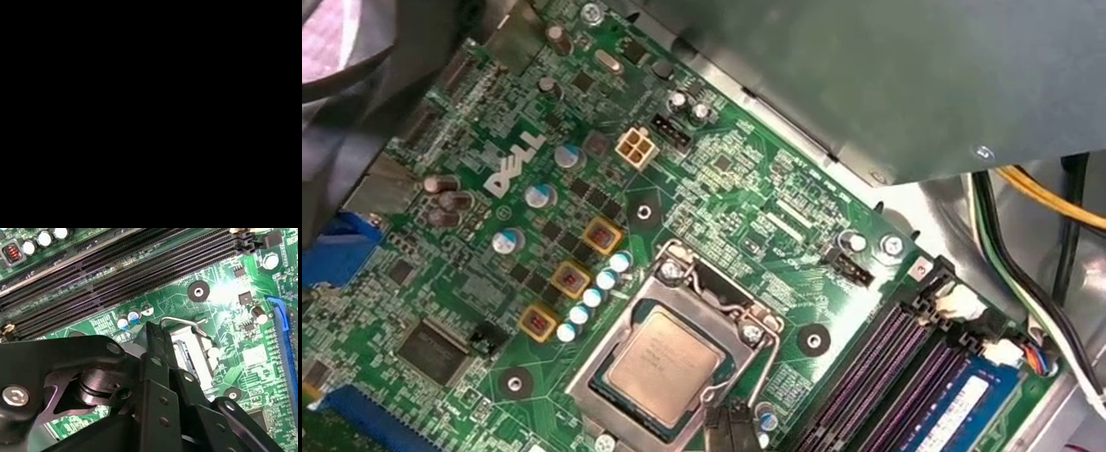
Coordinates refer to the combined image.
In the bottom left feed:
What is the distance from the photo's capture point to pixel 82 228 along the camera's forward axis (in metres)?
0.147

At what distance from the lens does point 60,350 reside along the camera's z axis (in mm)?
96

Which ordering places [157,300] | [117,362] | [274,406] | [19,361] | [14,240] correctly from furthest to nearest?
[274,406], [157,300], [14,240], [117,362], [19,361]

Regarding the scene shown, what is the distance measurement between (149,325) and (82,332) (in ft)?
0.139

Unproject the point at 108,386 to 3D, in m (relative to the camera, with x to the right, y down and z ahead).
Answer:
(-0.016, 0.018, 0.112)

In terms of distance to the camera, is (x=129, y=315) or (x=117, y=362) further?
(x=129, y=315)

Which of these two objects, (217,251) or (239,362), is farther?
(239,362)

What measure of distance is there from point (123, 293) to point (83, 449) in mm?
102

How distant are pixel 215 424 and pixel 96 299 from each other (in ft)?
0.304

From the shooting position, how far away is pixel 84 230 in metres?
0.147

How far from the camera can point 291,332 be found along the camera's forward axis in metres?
0.159

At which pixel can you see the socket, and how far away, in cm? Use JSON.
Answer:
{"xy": [185, 342], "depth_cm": 17.2}

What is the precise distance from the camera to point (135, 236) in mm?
144

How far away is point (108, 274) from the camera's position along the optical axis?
15.7 centimetres

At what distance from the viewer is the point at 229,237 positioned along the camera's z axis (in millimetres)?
147

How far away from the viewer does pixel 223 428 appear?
0.096 metres

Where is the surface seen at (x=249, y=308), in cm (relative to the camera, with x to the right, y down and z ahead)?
(5.6, -1.7, 16.9)

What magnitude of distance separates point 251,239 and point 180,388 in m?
0.076
